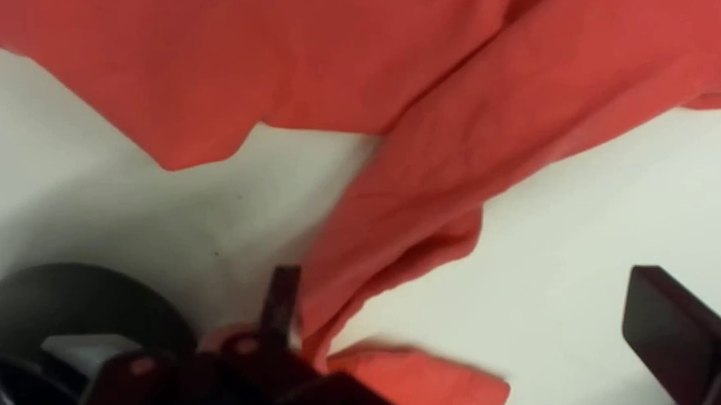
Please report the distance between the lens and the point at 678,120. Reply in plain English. The camera's distance to the point at 678,120 comes out to 24.5 centimeters.
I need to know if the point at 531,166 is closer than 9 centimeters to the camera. no
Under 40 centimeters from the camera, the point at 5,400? yes
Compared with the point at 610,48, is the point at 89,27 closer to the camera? yes
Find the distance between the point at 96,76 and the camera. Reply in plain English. The point at 96,76 is at a depth of 18.7 centimeters.
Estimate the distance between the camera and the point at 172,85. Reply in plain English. The camera is separated from the point at 172,85 by 19.8 centimeters.
